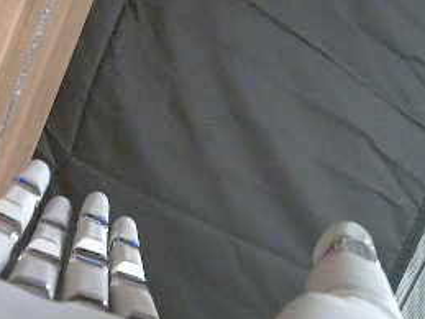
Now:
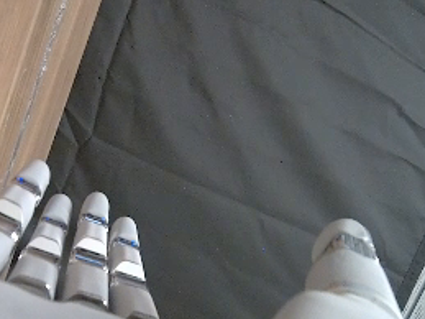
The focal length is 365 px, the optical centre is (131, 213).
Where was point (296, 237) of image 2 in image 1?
[270, 262]
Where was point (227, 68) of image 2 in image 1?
[206, 95]
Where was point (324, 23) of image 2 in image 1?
[300, 57]
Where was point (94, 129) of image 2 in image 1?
[73, 149]
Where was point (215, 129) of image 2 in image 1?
[194, 153]
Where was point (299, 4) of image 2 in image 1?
[277, 37]
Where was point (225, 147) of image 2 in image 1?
[203, 172]
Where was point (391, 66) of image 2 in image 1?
[364, 101]
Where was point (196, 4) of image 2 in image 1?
[177, 32]
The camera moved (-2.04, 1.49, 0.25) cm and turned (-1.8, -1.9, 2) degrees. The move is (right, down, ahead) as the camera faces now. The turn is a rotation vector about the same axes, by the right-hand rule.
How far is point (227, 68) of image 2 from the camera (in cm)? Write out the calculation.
Match in image 1: (206, 95)
Lens distortion: small, but non-square pixels can throw off triangulation
Depth by eye ≈ 67.7 cm
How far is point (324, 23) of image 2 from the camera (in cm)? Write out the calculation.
Match in image 1: (300, 57)
Lens distortion: small, but non-square pixels can throw off triangulation
Depth by eye ≈ 68.6 cm
